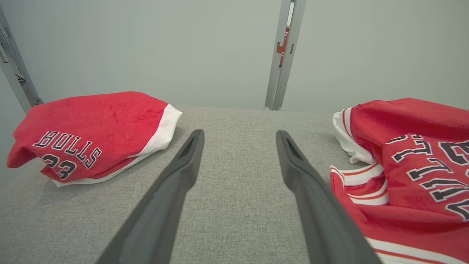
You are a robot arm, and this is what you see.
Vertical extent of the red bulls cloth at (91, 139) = 8.4 cm
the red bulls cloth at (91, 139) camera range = 21.0 cm
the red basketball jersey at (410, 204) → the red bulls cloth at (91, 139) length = 38.2 cm
